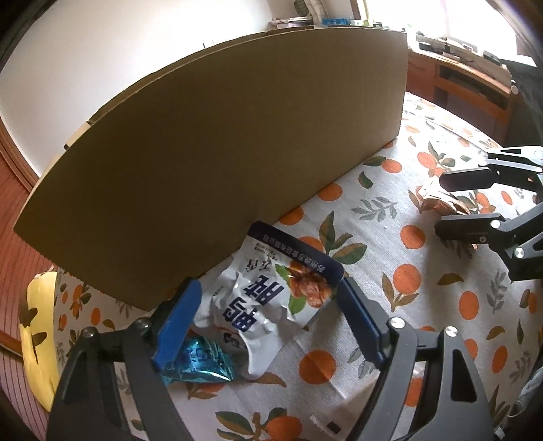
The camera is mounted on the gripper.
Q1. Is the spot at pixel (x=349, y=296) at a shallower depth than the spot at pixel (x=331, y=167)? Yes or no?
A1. Yes.

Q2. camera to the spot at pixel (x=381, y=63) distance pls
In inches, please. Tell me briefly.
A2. Roughly 4.0 inches from the viewpoint.

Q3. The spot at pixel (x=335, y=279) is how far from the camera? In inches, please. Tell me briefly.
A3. 4.4 inches from the camera.

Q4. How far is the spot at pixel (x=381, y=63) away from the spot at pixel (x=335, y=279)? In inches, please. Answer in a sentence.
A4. It's about 6.2 inches.

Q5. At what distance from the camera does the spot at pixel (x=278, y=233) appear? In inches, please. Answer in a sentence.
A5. The camera is 5.2 inches from the spot at pixel (x=278, y=233).

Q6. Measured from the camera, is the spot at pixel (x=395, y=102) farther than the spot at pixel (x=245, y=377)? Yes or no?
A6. Yes.

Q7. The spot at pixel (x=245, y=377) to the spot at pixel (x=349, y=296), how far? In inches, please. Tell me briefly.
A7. roughly 2.9 inches

